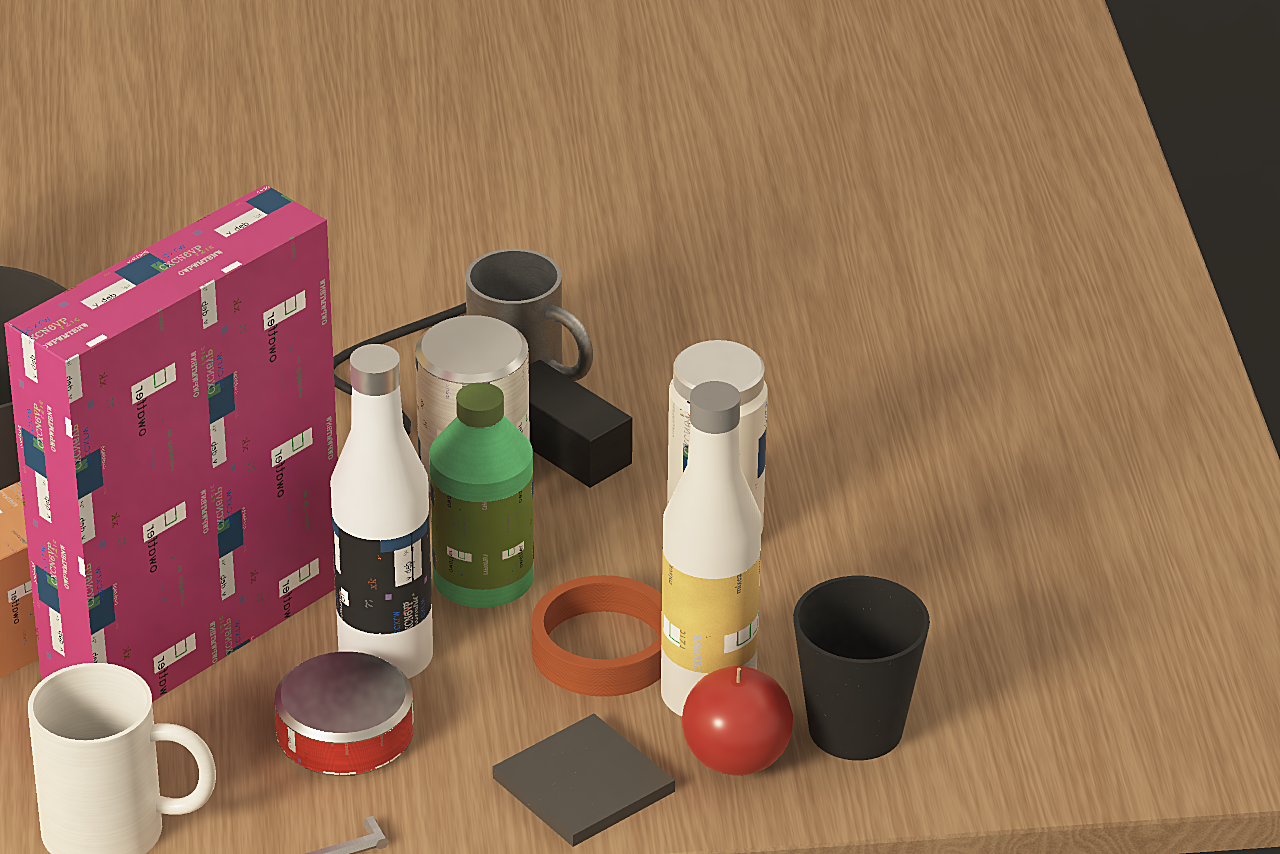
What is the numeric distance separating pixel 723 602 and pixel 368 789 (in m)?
0.245

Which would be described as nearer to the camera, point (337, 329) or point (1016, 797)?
point (1016, 797)

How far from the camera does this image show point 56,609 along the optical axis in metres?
2.557

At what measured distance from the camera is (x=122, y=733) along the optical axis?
2.440 m

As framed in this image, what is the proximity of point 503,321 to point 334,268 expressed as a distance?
21.0 cm

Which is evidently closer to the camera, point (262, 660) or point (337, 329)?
point (262, 660)

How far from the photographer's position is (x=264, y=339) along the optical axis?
2541 mm

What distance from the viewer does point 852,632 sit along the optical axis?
8.510 feet

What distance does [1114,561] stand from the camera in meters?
2.733

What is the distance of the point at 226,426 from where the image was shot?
2550mm

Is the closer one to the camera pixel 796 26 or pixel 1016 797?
pixel 1016 797

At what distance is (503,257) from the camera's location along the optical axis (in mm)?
2873

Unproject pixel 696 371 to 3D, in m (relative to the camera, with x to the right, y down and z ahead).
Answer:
(0.036, -0.035, 2.667)

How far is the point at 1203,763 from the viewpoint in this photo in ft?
8.450

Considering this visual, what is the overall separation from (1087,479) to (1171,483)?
0.056 m

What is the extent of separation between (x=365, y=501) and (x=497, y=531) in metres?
0.135

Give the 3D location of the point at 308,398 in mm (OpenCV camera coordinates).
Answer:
(-206, -18, 2597)
